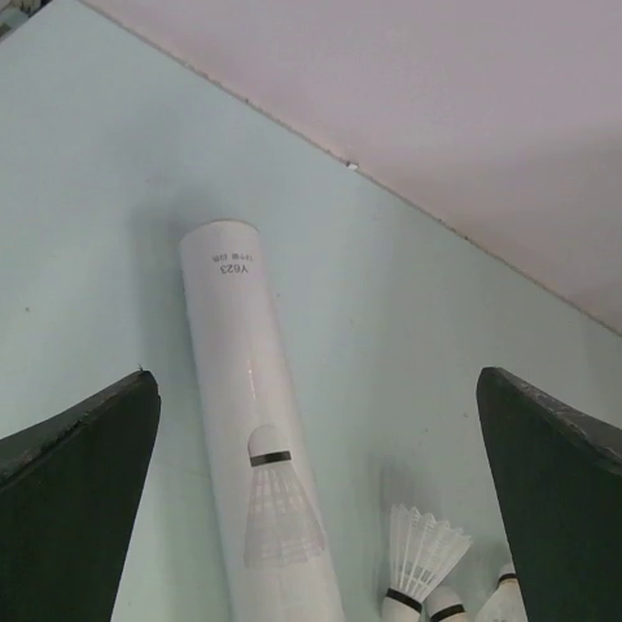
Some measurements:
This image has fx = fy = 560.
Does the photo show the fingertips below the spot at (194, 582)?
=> Nope
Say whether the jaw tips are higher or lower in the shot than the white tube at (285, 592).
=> Higher
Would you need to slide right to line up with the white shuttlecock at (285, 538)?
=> Nope
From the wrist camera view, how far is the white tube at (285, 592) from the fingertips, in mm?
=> 214 mm
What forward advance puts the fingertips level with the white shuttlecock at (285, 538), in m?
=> 0.023 m
